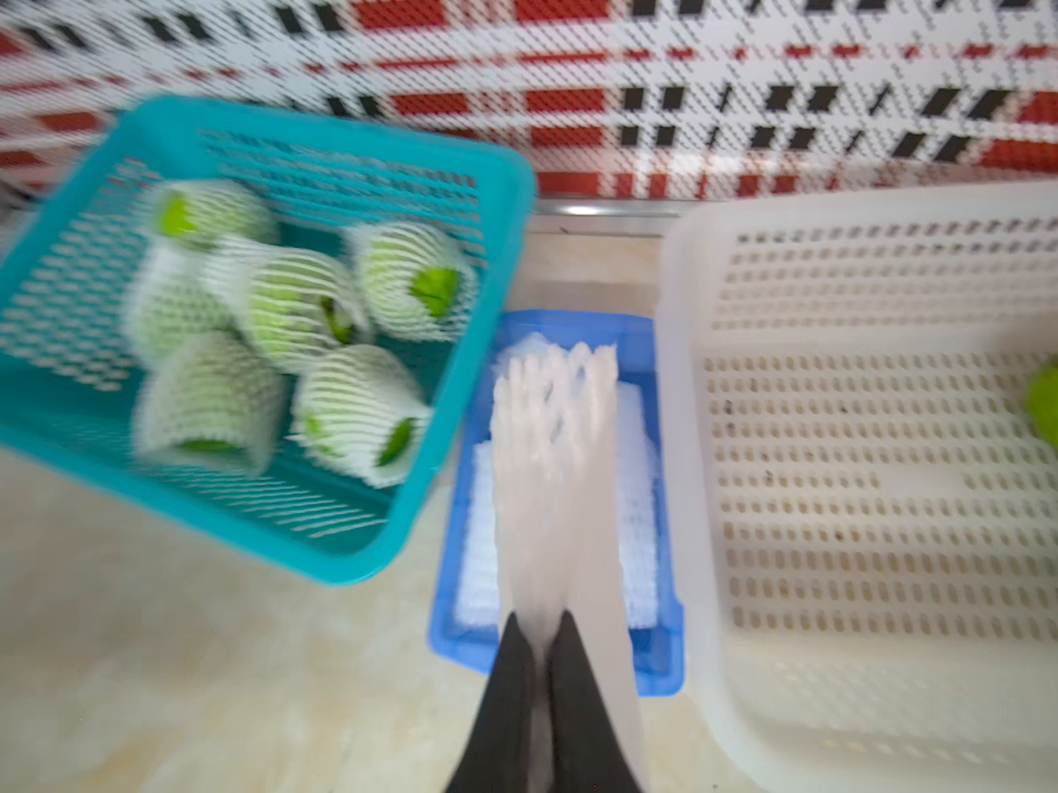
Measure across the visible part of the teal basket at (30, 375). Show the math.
Real span ≈ 26.6 cm
Edge pixels: (144, 506), (312, 116)
Apparent span = √((312 - 144)² + (506 - 116)²) = 425 px
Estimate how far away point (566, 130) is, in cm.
38.9
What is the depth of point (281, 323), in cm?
30.7
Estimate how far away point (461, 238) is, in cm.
35.6
